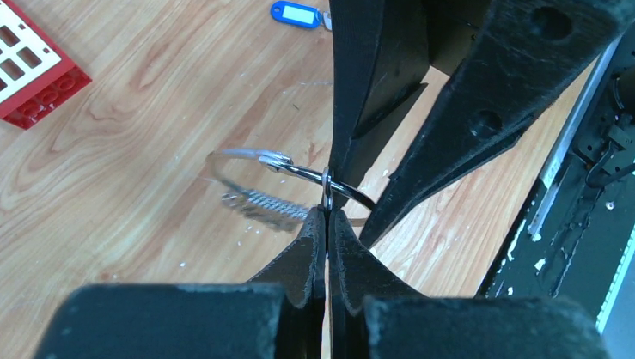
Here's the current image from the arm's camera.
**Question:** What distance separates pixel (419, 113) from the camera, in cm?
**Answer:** I'd estimate 36.4 cm.

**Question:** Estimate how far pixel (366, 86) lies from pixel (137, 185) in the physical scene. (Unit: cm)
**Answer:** Around 26.0 cm, point to point.

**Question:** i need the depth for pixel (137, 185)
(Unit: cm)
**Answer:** I'd say 31.1 cm.

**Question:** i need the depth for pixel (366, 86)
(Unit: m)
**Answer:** It's roughly 0.111 m from the lens.

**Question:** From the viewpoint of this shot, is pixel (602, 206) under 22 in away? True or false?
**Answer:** true

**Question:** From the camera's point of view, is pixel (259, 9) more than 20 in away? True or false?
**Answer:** false

